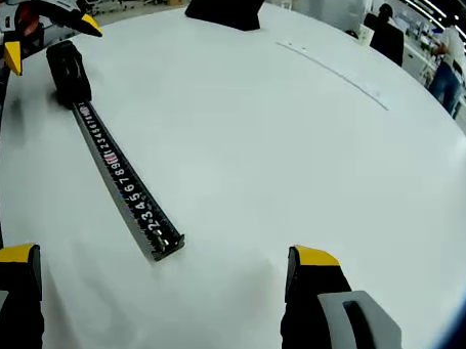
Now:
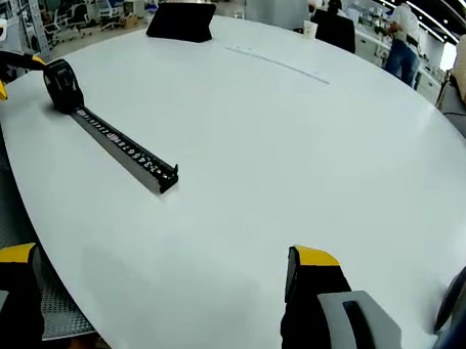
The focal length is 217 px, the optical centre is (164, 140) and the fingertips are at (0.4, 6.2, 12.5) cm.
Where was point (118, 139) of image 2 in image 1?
[105, 144]
